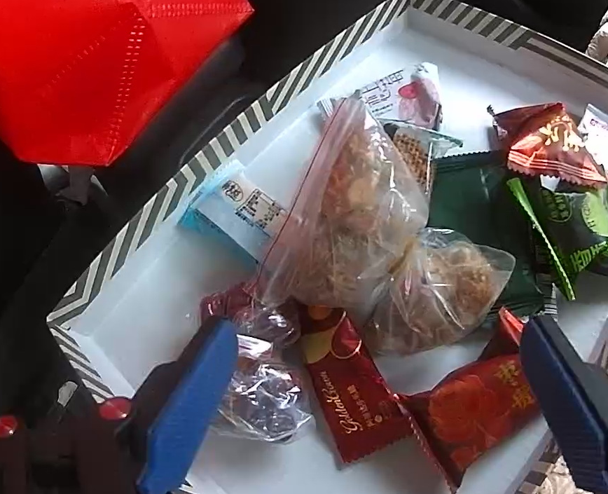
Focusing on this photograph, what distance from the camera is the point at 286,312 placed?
0.189 metres

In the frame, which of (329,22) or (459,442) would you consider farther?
(329,22)

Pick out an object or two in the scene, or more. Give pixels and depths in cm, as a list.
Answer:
- shallow striped box (160, 206): 22.9 cm

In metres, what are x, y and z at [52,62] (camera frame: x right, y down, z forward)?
(-0.131, -0.086, 0.175)

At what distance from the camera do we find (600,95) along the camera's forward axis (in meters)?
0.214

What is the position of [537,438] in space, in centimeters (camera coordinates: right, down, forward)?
(9.9, 8.8, 15.7)

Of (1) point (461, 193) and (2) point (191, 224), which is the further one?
(2) point (191, 224)

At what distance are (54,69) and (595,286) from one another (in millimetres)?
295

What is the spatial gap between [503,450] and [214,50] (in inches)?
10.56

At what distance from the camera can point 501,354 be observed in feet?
0.541

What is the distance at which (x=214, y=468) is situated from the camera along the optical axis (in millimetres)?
187

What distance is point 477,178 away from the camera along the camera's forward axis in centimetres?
21.2

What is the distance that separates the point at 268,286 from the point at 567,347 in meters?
0.127

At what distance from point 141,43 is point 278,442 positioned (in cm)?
20.4

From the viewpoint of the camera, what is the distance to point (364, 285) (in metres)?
0.173

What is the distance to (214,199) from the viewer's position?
228 mm

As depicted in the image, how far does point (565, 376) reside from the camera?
0.080m

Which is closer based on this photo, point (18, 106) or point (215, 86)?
point (18, 106)
